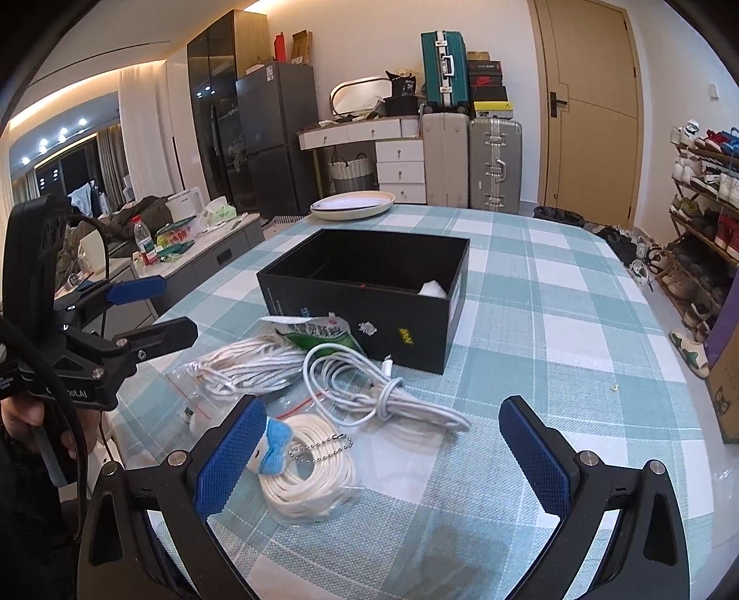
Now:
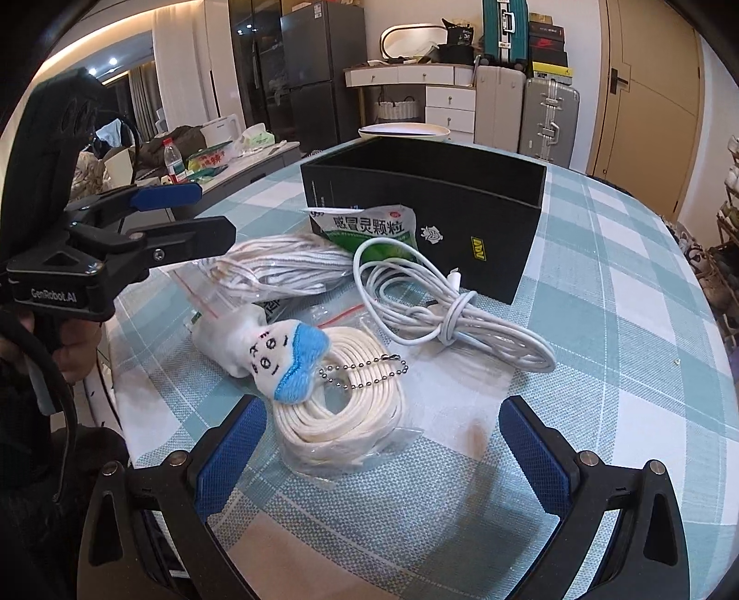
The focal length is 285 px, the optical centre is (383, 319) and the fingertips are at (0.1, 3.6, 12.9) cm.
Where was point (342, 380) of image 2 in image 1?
[307, 455]
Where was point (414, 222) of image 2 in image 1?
[348, 327]
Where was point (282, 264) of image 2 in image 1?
[252, 370]
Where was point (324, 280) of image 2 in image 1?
[286, 376]
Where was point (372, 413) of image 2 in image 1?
[330, 478]
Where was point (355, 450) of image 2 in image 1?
[321, 504]
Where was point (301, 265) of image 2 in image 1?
[266, 368]
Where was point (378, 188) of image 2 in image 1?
[320, 294]
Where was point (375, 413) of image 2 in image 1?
[332, 477]
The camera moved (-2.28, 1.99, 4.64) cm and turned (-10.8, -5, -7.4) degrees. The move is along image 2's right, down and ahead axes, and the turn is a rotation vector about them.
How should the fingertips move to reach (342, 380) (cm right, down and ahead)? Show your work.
Match in image 1: (307, 455)
Lens distortion: too large to triangulate
Estimated depth ≈ 14.2 cm
Right of the camera = (x − centre x) × depth / focal length = (342 − 383) × 14.2 / 285 = -2.0 cm
Down from the camera = (y − centre y) × depth / focal length = (380 − 319) × 14.2 / 285 = 3.0 cm
From the fingertips = (right, down, depth) − fingertips = (-2.0, 3.0, 14.2) − (0.1, 3.6, 12.9) = (-2.1, -0.6, 1.3) cm
Would the fingertips close on that exact spot? maybe
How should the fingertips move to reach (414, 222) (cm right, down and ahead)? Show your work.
Match in image 1: (348, 327)
Lens distortion: too large to triangulate
Estimated depth ≈ 15.7 cm
Right of the camera ≈ 1.8 cm
Down from the camera ≈ -5.6 cm
From the fingertips = (right, down, depth) − fingertips = (1.8, -5.6, 15.7) − (0.1, 3.6, 12.9) = (1.7, -9.2, 2.8) cm
Would the fingertips close on that exact spot? no
